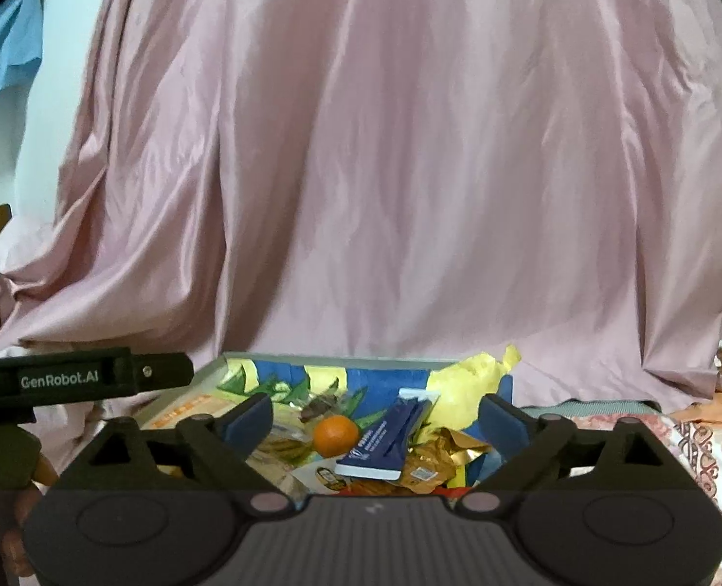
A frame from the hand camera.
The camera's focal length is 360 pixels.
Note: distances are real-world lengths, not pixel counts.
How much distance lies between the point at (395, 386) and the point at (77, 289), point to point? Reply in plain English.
My estimate is 39.2 centimeters.
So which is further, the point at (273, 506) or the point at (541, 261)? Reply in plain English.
That would be the point at (541, 261).
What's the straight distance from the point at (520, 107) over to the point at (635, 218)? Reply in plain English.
Approximately 24.3 centimeters.
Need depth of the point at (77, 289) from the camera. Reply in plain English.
The point at (77, 289) sits about 33.1 centimeters away.
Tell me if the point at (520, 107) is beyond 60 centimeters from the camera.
No.
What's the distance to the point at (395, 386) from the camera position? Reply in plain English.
Around 37.5 centimeters.
